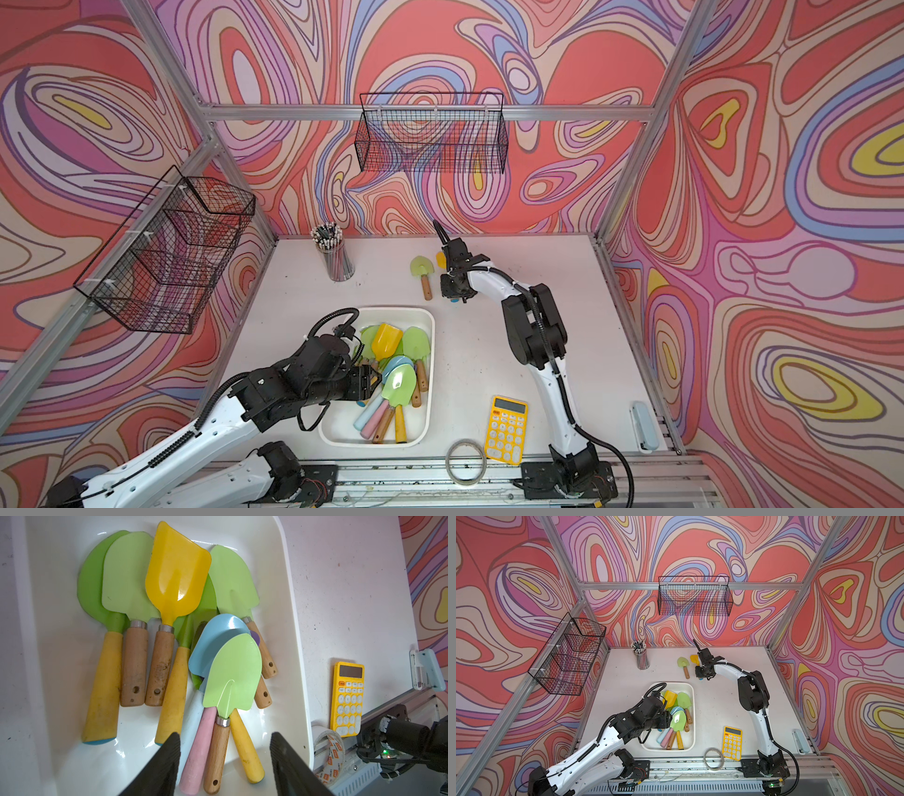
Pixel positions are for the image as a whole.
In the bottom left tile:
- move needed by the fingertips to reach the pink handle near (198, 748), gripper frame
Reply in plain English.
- The pink handle near (198, 748) is 31 millimeters to the left, 94 millimeters down and 58 millimeters forward.
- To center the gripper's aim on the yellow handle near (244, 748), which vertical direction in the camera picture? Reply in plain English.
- Looks like down.
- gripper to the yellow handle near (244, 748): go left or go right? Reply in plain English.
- My answer: right.
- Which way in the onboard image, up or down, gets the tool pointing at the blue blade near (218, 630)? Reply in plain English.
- Go up to aim at the blue blade near (218, 630).
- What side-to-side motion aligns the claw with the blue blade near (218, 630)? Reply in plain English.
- Estimate: 7 millimeters to the left.
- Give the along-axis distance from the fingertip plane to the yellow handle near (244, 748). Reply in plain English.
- 69 millimeters or so.
